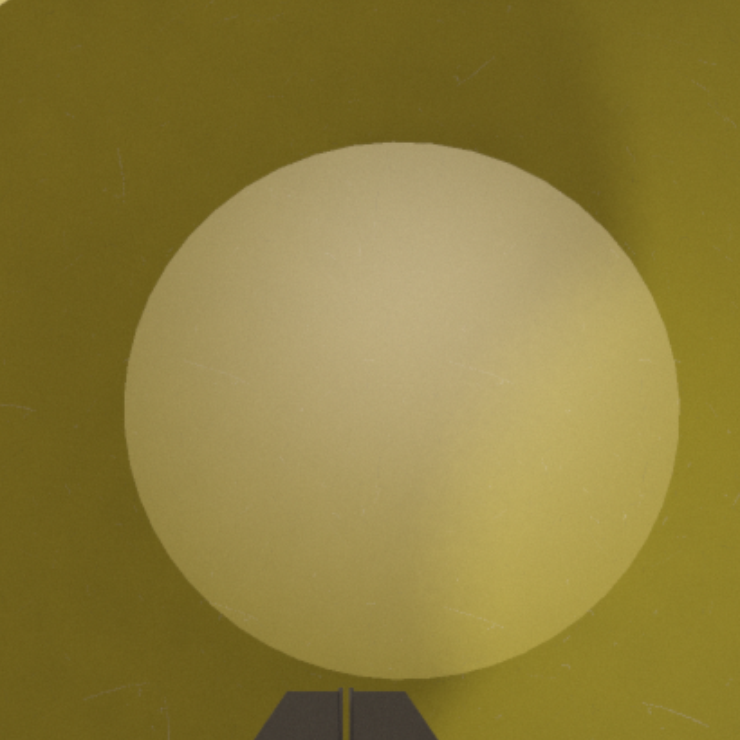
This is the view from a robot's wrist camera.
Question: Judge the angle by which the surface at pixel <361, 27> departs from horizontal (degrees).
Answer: 81

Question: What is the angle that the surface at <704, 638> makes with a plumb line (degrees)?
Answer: 11

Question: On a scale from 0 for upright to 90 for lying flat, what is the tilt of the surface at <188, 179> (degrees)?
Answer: 14

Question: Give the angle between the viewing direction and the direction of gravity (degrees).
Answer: 11

